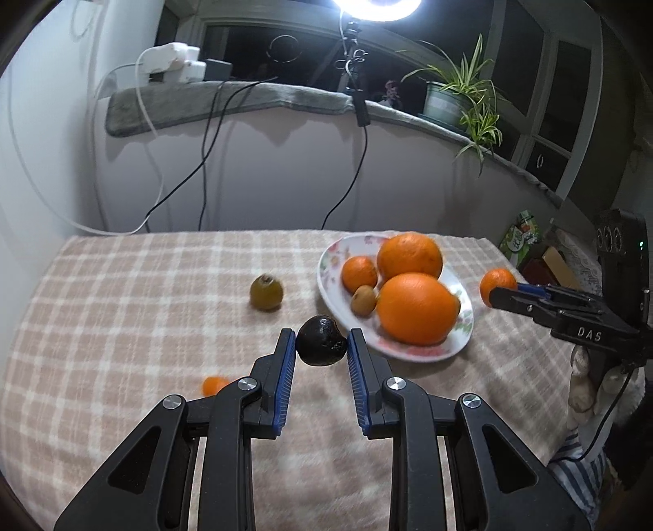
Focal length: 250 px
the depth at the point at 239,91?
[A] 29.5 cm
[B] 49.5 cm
A
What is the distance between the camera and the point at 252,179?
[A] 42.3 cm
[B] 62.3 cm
A
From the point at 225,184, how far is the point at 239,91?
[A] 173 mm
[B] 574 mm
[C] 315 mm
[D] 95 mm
A
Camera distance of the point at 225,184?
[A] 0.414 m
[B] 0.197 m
A
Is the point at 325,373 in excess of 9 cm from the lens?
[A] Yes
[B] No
A
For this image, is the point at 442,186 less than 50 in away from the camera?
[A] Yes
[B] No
A
